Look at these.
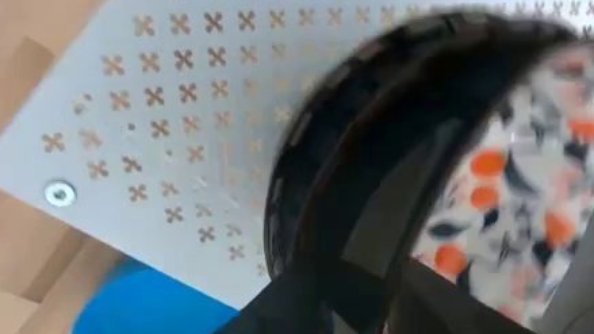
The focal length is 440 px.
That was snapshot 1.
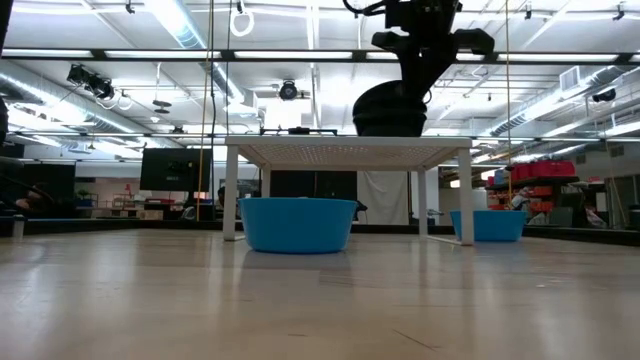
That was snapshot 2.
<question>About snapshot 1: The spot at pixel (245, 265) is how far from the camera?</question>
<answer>roughly 7.4 inches</answer>
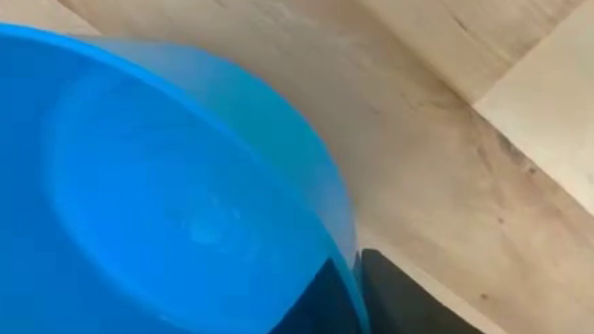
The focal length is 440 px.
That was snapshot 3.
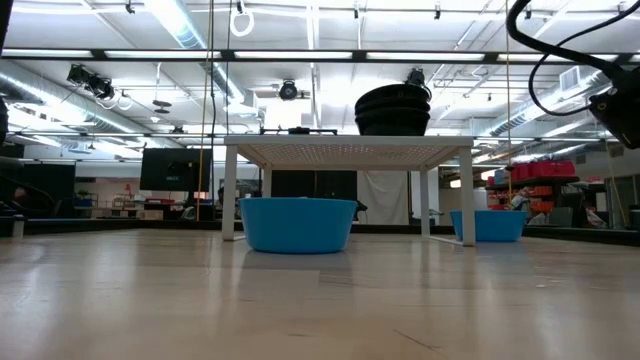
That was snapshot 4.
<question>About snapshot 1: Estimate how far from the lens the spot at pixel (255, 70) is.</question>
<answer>roughly 6.4 inches</answer>
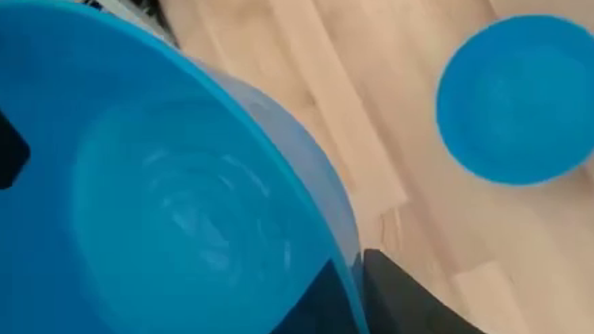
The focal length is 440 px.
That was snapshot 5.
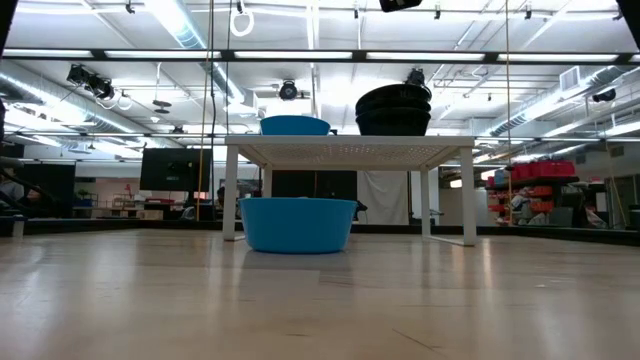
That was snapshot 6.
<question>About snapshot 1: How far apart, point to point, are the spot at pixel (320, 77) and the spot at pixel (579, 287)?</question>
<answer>roughly 92.5 inches</answer>
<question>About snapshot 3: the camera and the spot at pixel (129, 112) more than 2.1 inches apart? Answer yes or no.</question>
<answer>yes</answer>
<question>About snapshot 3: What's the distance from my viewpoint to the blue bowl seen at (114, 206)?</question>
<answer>roughly 5.6 inches</answer>
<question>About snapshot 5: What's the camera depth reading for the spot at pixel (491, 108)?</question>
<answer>roughly 14.2 inches</answer>
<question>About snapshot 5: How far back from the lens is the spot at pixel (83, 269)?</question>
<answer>roughly 5.8 inches</answer>
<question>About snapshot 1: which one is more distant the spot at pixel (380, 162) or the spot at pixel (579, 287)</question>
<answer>the spot at pixel (579, 287)</answer>
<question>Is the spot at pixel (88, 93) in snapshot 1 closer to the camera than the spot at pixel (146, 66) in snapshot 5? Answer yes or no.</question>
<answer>no</answer>
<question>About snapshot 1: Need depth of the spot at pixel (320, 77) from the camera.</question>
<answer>roughly 6.8 inches</answer>
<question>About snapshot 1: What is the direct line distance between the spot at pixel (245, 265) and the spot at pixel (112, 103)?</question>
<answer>roughly 3.3 inches</answer>
